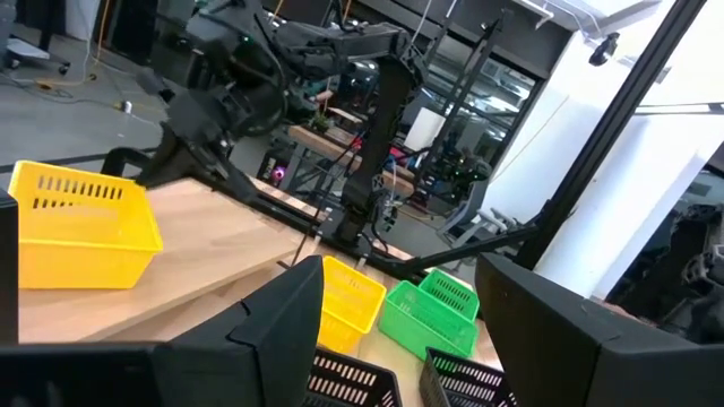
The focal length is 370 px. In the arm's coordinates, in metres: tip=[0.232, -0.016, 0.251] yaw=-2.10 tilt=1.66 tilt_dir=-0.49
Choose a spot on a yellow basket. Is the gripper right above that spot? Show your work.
Yellow basket: at (92, 248)
Spot straight below the gripper: below the image
Gap right in the image ≈ -0.186 m
Gap up in the image ≈ 0.185 m
Image right, in the arm's axes = (cos(yaw), sin(yaw)) = (cos(-2.10), sin(-2.10)) = (-0.505, -0.863)
Image up, in the arm's axes = (-sin(yaw), cos(yaw)) = (0.863, -0.505)
Move = gap right * image right + gap up * image up = -0.186 * (-0.505, -0.863) + 0.185 * (0.863, -0.505) = (0.254, 0.067) m
Target = tip + move = (0.232, -0.016) + (0.254, 0.067) = (0.486, 0.051) m
Distance to move = sqrt(0.254^2 + 0.067^2) = 0.263 m
Lined up (within 0.02 m)? 0.263 >= 0.02, so no
